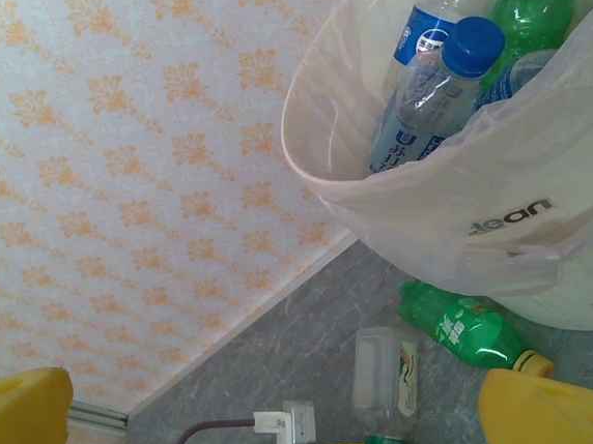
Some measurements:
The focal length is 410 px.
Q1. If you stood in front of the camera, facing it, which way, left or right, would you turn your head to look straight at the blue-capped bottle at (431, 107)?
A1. left

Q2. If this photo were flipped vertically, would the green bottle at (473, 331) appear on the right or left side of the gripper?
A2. right

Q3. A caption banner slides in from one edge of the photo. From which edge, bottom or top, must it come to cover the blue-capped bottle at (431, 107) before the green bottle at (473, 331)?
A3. top

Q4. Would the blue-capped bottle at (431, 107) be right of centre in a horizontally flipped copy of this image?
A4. no

